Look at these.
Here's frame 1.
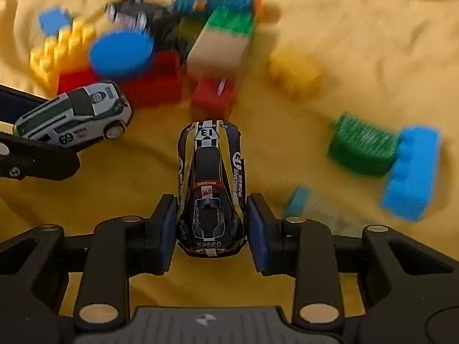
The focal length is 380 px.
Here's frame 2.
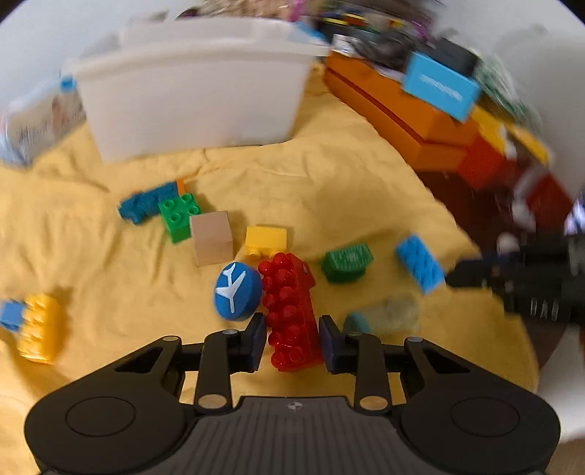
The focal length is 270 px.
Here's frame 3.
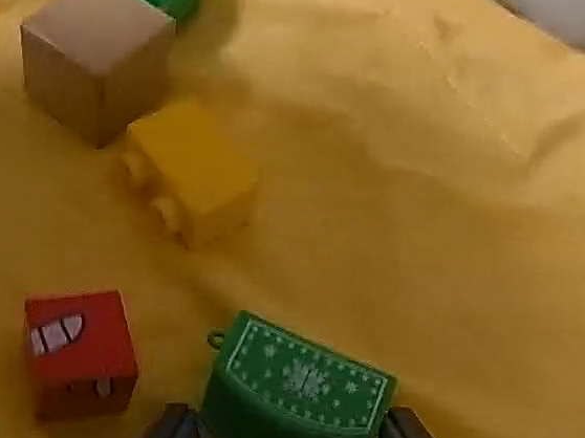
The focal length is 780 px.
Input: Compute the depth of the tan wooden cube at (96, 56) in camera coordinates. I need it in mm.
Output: Approx. 184 millimetres
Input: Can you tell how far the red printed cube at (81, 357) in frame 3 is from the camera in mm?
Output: Approx. 150 millimetres
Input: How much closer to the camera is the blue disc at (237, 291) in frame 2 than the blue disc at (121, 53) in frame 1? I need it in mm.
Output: 54 millimetres
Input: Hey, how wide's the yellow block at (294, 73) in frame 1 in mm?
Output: Approx. 40 millimetres
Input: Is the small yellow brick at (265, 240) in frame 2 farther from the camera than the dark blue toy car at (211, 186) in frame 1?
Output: Yes
